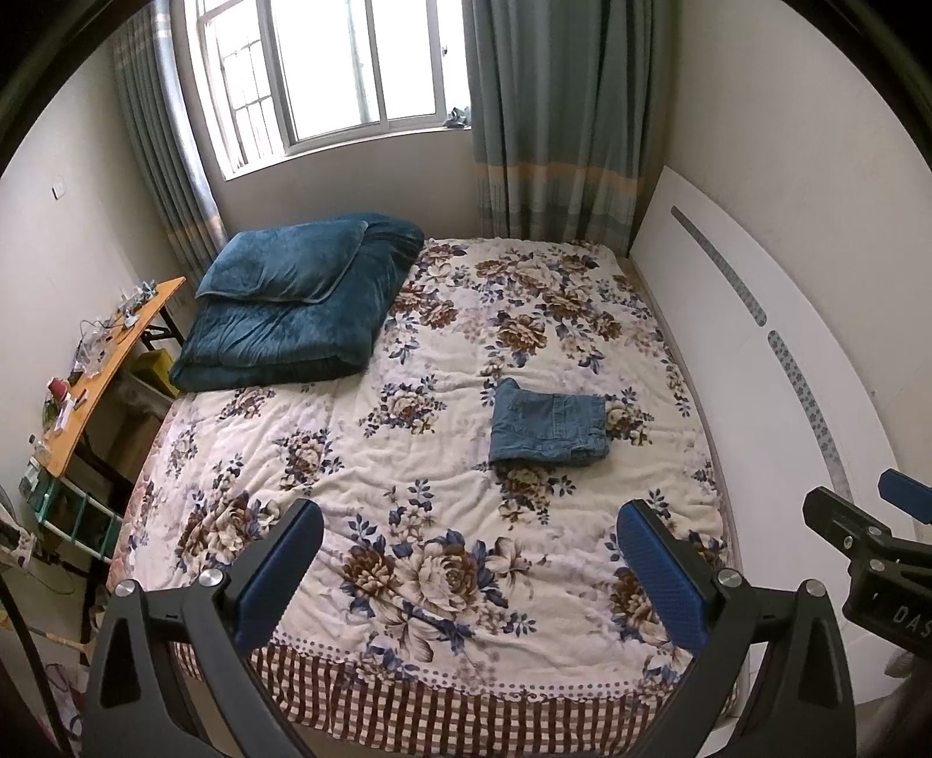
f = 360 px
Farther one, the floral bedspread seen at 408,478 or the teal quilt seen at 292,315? The teal quilt.
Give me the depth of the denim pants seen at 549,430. 83.4 cm.
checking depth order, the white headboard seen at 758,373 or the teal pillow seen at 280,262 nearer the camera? The white headboard.
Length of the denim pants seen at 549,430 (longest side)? 28.3 cm.
